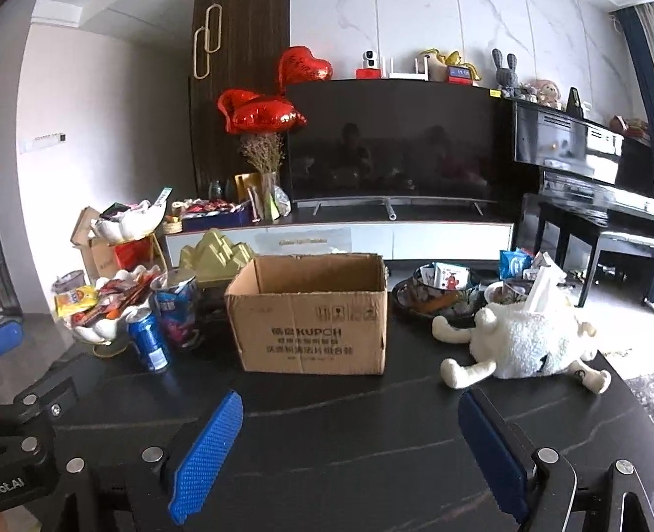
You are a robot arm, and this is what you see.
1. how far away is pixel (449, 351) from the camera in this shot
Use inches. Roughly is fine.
20 in.
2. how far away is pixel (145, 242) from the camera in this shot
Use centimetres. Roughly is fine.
258 cm.
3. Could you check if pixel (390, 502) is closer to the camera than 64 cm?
Yes.
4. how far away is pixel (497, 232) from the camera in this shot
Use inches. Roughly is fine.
57 in.
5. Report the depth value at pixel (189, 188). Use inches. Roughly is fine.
134 in.
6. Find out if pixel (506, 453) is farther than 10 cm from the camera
No.
